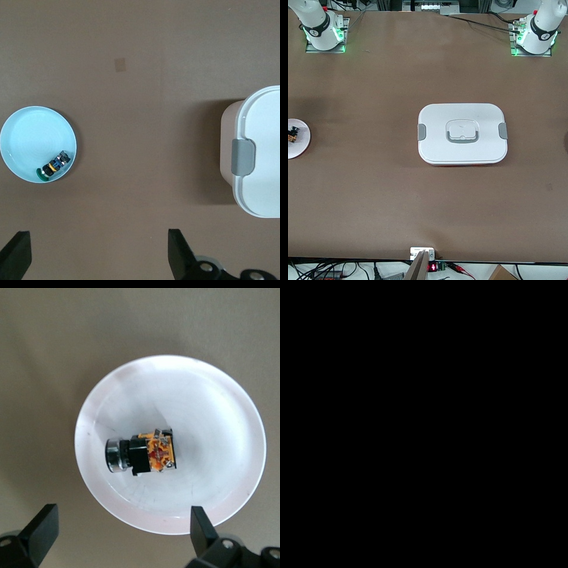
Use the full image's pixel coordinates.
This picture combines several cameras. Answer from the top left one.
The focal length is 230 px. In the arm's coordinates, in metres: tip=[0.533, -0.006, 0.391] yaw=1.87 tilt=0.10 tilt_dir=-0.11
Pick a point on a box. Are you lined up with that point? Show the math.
Box: at (276, 161)
Going straight down, the gripper lands at: (118, 142)
Gap right in the image ≈ 0.277 m
Gap up in the image ≈ -0.013 m
Image right, in the arm's axes = (cos(yaw), sin(yaw)) = (cos(1.87), sin(1.87)) = (-0.295, 0.956)
Image up, in the arm's axes = (-sin(yaw), cos(yaw)) = (-0.956, -0.295)
Move = gap right × image right + gap up × image up = 0.277 × (-0.295, 0.956) + (-0.013) × (-0.956, -0.295) = (-0.069, 0.269) m
Target = tip + move = (0.533, -0.006) + (-0.069, 0.269) = (0.464, 0.263) m
Length of the move = √((-0.069)² + 0.269²) = 0.278 m
Lined up (within 0.02 m)? 0.278 ≥ 0.02, so no
